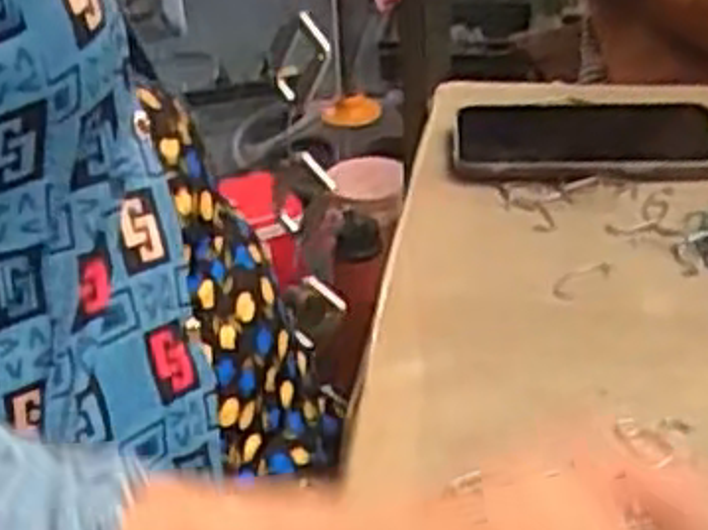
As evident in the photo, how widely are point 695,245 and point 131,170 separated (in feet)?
1.058

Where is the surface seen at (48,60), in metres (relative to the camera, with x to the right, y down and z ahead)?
(-0.119, -0.079, 0.459)

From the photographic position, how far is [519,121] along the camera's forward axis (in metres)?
0.794

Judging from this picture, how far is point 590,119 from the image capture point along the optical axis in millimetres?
791

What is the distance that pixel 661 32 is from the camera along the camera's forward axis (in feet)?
3.520

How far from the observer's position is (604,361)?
595 mm

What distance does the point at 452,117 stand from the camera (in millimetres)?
802

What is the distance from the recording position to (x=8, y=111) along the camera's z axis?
0.452 m

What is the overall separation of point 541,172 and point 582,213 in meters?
0.046

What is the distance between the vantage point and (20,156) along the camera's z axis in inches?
18.48

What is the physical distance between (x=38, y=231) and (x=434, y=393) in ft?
0.714

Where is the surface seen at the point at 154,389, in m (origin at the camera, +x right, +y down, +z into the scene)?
(-0.093, 0.058, 0.547)

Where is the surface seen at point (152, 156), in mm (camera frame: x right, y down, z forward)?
(-97, -52, 569)

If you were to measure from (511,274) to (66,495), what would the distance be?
388 millimetres

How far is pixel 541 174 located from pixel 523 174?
11mm

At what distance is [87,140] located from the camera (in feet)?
1.644

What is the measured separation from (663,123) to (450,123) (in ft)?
0.438

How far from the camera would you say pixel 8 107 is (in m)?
0.450
